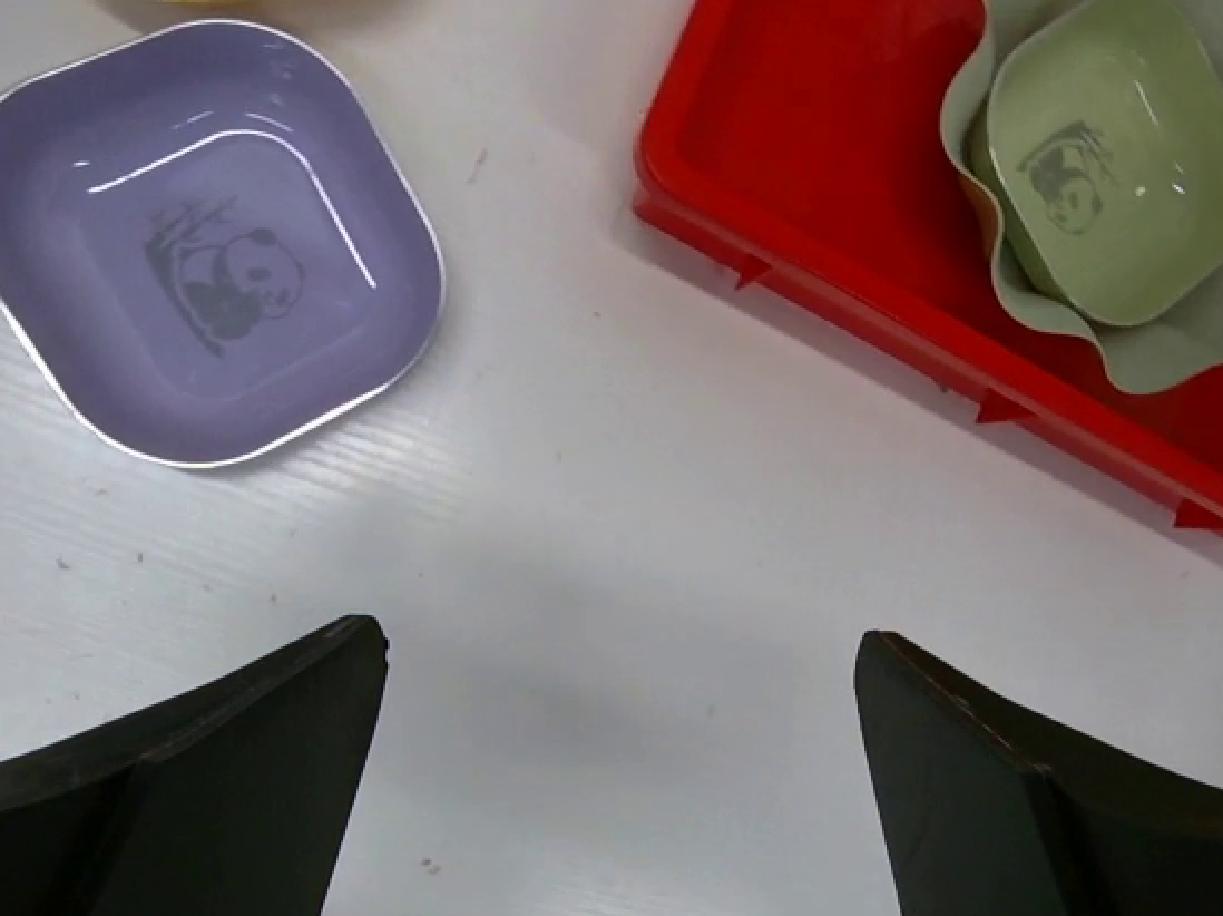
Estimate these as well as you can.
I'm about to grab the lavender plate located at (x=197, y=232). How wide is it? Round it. Best guess: 14 cm.
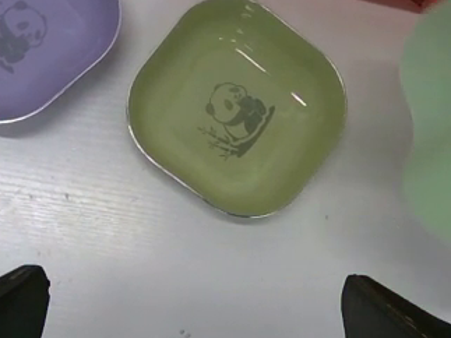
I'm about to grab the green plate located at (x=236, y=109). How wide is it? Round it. Best guess: 15 cm.
